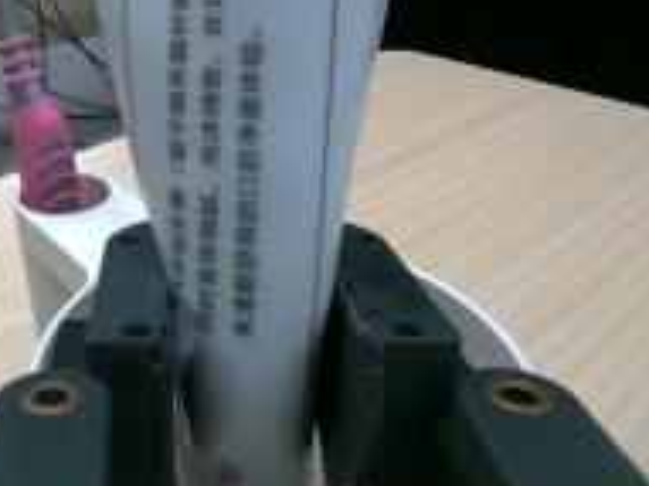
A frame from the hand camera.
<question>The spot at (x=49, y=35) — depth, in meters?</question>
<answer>1.246</answer>
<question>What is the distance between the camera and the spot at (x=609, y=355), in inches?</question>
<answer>11.3</answer>
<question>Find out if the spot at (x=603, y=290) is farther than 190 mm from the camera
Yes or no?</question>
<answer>yes</answer>
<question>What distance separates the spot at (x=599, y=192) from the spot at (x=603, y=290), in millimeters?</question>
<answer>99</answer>
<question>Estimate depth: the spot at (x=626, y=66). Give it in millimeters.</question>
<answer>860</answer>
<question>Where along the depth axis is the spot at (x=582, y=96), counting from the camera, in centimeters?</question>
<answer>53.6</answer>
